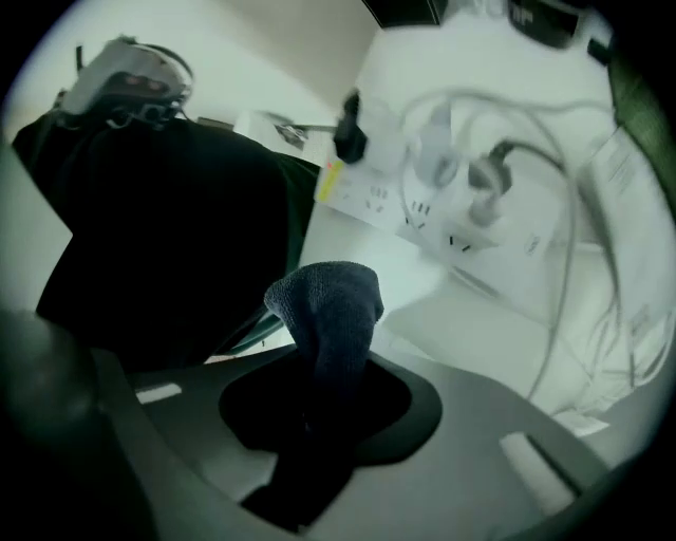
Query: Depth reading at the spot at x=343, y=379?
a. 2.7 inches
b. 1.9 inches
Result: a
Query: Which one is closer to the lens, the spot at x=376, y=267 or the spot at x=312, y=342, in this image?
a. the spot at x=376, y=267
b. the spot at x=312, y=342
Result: b
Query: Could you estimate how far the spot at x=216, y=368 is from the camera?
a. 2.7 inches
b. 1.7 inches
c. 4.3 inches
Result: a
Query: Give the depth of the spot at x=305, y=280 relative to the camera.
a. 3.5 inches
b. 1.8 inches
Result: a
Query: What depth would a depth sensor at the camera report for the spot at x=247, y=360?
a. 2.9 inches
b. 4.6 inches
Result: a
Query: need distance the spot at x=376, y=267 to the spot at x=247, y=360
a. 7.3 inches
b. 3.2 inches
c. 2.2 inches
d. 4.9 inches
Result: a
